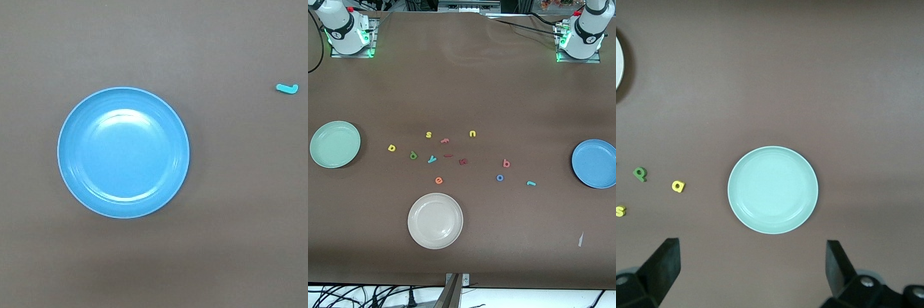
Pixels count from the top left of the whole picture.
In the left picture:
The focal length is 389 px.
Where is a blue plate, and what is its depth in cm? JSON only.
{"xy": [123, 153], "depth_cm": 59.8}
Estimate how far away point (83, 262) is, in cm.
62.8
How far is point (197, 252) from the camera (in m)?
0.63
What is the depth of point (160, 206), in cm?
59.6
